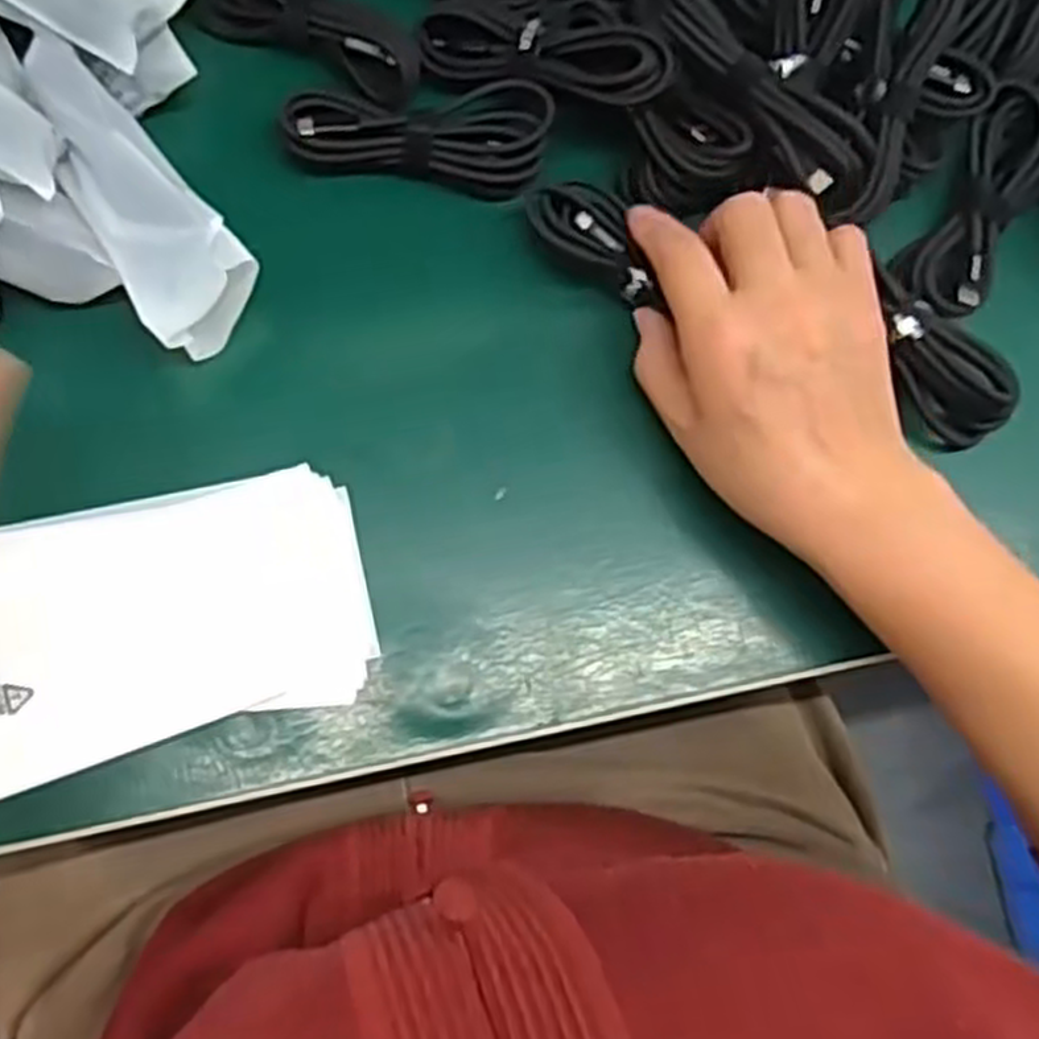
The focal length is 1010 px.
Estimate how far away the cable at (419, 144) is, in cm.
42.9
